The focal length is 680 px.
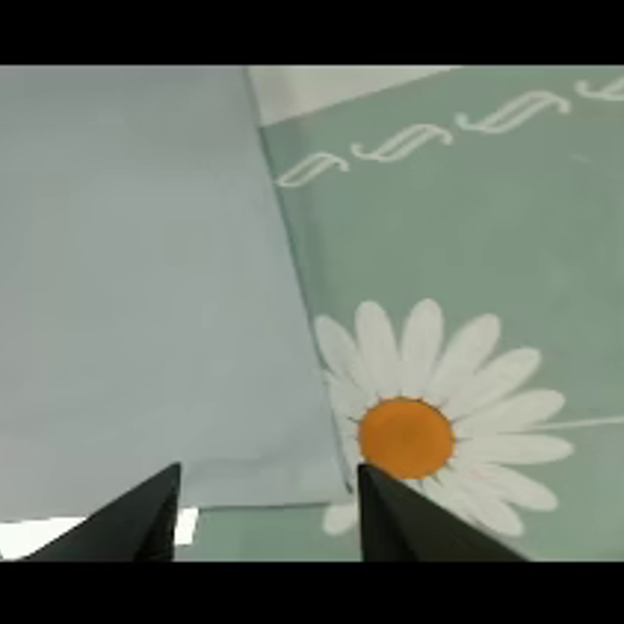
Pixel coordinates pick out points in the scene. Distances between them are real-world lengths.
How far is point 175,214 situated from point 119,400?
0.312ft

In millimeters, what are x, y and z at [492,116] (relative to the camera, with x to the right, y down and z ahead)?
(58, -63, 229)

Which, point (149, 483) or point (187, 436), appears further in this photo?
point (187, 436)

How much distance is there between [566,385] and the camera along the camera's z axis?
254 millimetres

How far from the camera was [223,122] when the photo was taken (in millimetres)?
251

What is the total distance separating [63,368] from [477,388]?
18.5cm

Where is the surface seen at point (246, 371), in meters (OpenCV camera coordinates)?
(-0.027, 0.025, 0.284)

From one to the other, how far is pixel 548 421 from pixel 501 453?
23 millimetres

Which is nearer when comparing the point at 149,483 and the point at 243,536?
the point at 149,483

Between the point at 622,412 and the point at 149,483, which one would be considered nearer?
the point at 149,483

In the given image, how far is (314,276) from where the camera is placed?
263 millimetres

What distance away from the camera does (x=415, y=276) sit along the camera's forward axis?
253 millimetres

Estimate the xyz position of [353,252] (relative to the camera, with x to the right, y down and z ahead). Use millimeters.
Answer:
(15, -22, 256)

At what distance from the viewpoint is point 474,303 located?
0.824 ft

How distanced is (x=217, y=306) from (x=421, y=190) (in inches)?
3.67

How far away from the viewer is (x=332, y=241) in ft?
0.84

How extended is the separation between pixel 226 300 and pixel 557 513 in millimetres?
157

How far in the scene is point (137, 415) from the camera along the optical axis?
0.31 m

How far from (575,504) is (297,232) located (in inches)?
5.97

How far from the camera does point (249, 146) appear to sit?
0.827 ft

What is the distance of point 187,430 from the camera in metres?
0.30
